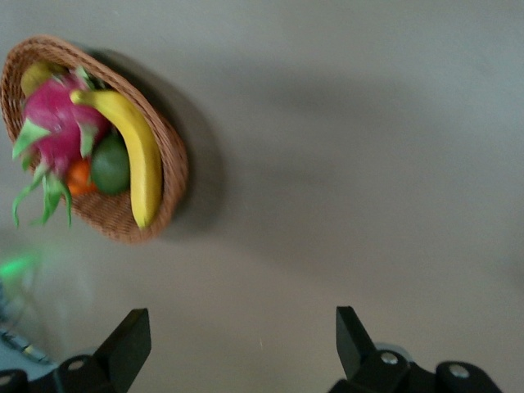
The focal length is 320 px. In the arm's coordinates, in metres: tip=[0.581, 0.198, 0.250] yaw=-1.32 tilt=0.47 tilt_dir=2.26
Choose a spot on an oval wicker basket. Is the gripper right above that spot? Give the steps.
Oval wicker basket: at (108, 213)
Spot straight below the gripper: (340, 186)
Gap right in the image ≈ -0.350 m
Gap up in the image ≈ -0.066 m
Image right, in the arm's axes = (cos(yaw), sin(yaw)) = (cos(-1.32), sin(-1.32)) = (0.248, -0.969)
Image up, in the arm's axes = (-sin(yaw), cos(yaw)) = (0.969, 0.248)
Move = gap right · image right + gap up · image up = -0.350 · (0.248, -0.969) + (-0.066) · (0.969, 0.248) = (-0.151, 0.323) m
Target = tip + move = (0.581, 0.198) + (-0.151, 0.323) = (0.430, 0.521) m
Distance to move = √((-0.151)² + 0.323²) = 0.357 m
Lined up (within 0.02 m)? 0.357 ≥ 0.02, so no
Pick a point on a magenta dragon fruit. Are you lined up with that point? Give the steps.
Magenta dragon fruit: at (60, 131)
Spot straight below the gripper: (340, 186)
Gap right in the image ≈ -0.336 m
Gap up in the image ≈ 0.069 m
Image right, in the arm's axes = (cos(yaw), sin(yaw)) = (cos(-1.32), sin(-1.32)) = (0.248, -0.969)
Image up, in the arm's axes = (-sin(yaw), cos(yaw)) = (0.969, 0.248)
Move = gap right · image right + gap up · image up = -0.336 · (0.248, -0.969) + 0.069 · (0.969, 0.248) = (-0.016, 0.343) m
Target = tip + move = (0.581, 0.198) + (-0.016, 0.343) = (0.565, 0.541) m
Distance to move = √((-0.016)² + 0.343²) = 0.343 m
Lined up (within 0.02 m)? 0.343 ≥ 0.02, so no
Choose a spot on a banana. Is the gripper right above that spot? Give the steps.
Banana: at (110, 102)
Spot straight below the gripper: (340, 186)
Gap right in the image ≈ -0.276 m
Gap up in the image ≈ 0.102 m
Image right, in the arm's axes = (cos(yaw), sin(yaw)) = (cos(-1.32), sin(-1.32)) = (0.248, -0.969)
Image up, in the arm's axes = (-sin(yaw), cos(yaw)) = (0.969, 0.248)
Move = gap right · image right + gap up · image up = -0.276 · (0.248, -0.969) + 0.102 · (0.969, 0.248) = (0.030, 0.293) m
Target = tip + move = (0.581, 0.198) + (0.030, 0.293) = (0.611, 0.491) m
Distance to move = √(0.030² + 0.293²) = 0.295 m
Lined up (within 0.02 m)? 0.295 ≥ 0.02, so no
